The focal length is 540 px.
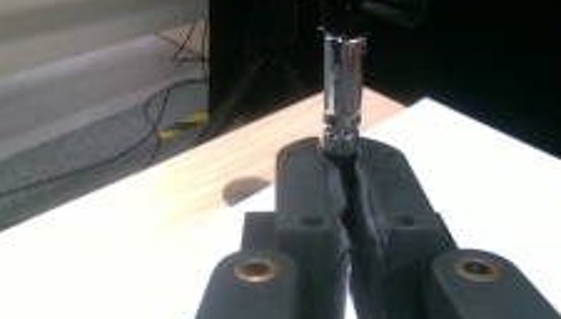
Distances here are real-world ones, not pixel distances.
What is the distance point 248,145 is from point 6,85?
4.515 ft

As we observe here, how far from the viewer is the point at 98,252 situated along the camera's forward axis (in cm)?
37.9

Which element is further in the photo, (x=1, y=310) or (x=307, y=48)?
(x=307, y=48)

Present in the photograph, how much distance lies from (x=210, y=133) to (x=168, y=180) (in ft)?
3.48

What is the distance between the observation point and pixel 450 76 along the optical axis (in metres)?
1.19

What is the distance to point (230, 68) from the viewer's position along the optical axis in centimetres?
146.1

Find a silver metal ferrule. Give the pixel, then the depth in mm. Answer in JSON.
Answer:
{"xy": [342, 93], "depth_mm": 95}

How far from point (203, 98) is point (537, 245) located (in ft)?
5.25

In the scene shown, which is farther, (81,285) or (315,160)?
(81,285)

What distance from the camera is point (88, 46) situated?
150.3 cm

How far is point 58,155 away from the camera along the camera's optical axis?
1.54 metres

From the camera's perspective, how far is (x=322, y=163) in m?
0.10

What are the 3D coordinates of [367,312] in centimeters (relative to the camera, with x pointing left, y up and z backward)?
(-1.4, -2.4, -8.6)

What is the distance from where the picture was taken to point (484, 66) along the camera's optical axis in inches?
44.09

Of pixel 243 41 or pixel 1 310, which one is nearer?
pixel 1 310

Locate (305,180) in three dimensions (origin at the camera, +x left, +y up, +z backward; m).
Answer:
(-0.004, -0.004, -0.091)

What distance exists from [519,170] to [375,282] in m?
0.46

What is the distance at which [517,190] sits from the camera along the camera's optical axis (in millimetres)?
462
